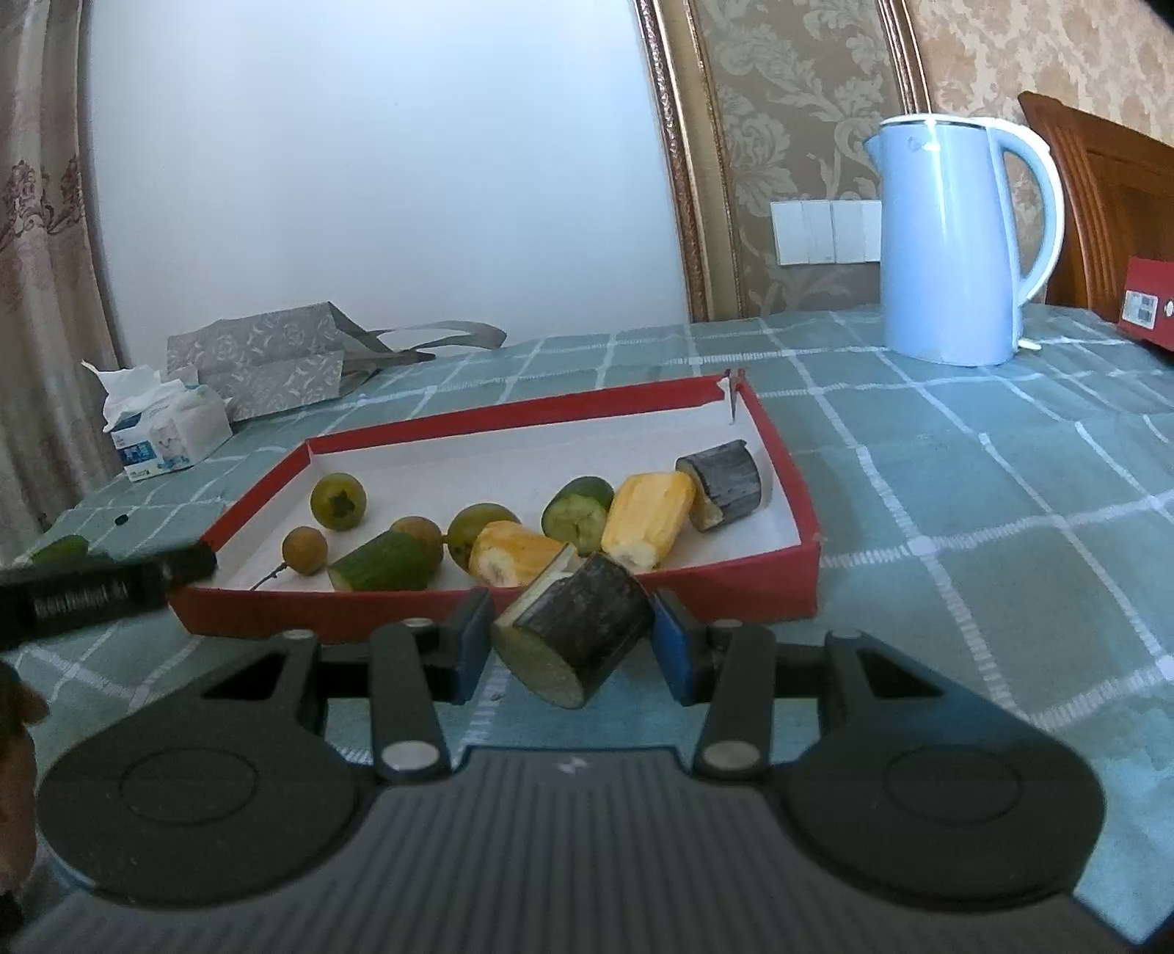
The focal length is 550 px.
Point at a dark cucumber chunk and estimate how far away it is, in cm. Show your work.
Location: (727, 481)
Endpoints: (709, 449), (732, 521)
Size in the image = sqrt((732 - 709)**2 + (521 - 449)**2) = 76 px
Physical size ~ 3.4 cm
Depth = focal length * physical size / size in the image = 550 * 3.4 / 76 = 24.6 cm
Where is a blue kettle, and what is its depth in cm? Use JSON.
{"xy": [955, 289], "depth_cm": 37.7}
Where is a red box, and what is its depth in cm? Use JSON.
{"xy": [756, 568], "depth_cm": 17.6}
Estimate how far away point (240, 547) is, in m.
0.293
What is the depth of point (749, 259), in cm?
67.4
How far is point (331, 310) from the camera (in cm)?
56.3
